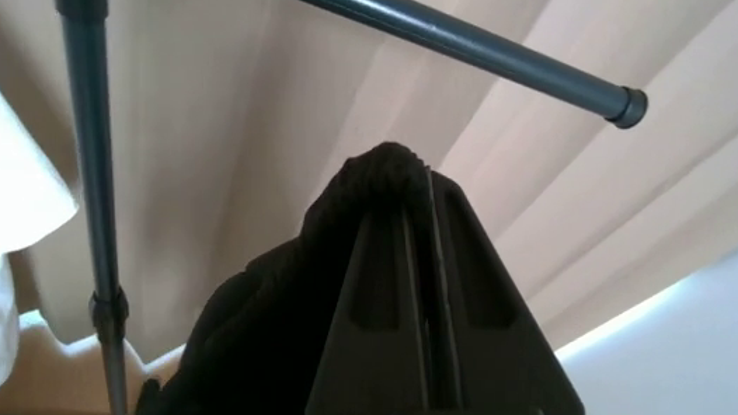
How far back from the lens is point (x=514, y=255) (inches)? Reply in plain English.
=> The camera is separated from point (x=514, y=255) by 32.9 in.
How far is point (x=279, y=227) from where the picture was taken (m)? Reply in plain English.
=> Relative to the camera, point (x=279, y=227) sits at a depth of 0.783 m.
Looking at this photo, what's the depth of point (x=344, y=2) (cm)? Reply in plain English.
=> Measured from the camera, point (x=344, y=2) is 20.8 cm away.
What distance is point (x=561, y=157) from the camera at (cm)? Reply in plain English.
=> Along the camera's viewing axis, point (x=561, y=157) is 64.3 cm out.
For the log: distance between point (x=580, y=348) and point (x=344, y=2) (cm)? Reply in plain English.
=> The 3D distance between point (x=580, y=348) and point (x=344, y=2) comes to 114.5 cm.
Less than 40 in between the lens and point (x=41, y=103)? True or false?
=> True
